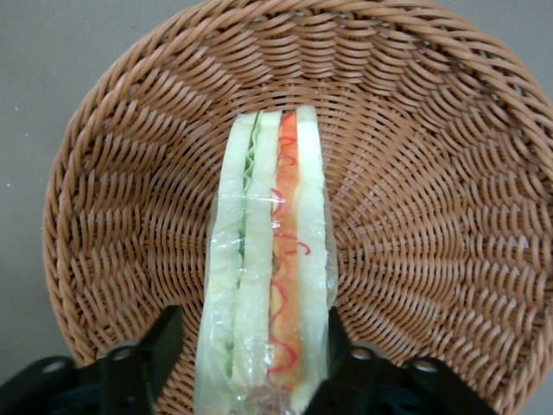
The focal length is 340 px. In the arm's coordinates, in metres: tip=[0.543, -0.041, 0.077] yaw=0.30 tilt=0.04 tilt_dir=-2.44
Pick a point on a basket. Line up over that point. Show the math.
Basket: pixel (432, 216)
Spot straight below the gripper: (254, 319)
Error right in the picture ~ 0.108 m
Error up in the picture ~ 0.039 m
Picture right, in the arm's axes = (cos(yaw), sin(yaw)) = (cos(0.30), sin(0.30)) = (0.955, 0.296)
Picture up, in the arm's axes = (-sin(yaw), cos(yaw)) = (-0.296, 0.955)
Move = error right * picture right + error up * picture up = 0.108 * (0.955, 0.296) + 0.039 * (-0.296, 0.955) = (0.092, 0.069) m
New position = tip + move = (0.543, -0.041) + (0.092, 0.069) = (0.635, 0.028) m
Distance to move = sqrt(0.092**2 + 0.069**2) = 0.115 m
Already lined up (within 0.02 m)? 0.115 >= 0.02, so no
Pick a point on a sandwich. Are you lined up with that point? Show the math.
Sandwich: pixel (268, 259)
Spot straight below the gripper: (254, 319)
Error right in the picture ~ 0.009 m
Error up in the picture ~ 0.037 m
Picture right, in the arm's axes = (cos(yaw), sin(yaw)) = (cos(0.30), sin(0.30)) = (0.955, 0.296)
Picture up, in the arm's axes = (-sin(yaw), cos(yaw)) = (-0.296, 0.955)
Move = error right * picture right + error up * picture up = 0.009 * (0.955, 0.296) + 0.037 * (-0.296, 0.955) = (-0.002, 0.038) m
New position = tip + move = (0.543, -0.041) + (-0.002, 0.038) = (0.541, -0.003) m
Distance to move = sqrt((-0.002)**2 + 0.038**2) = 0.038 m
Lined up (within 0.02 m)? 0.038 >= 0.02, so no
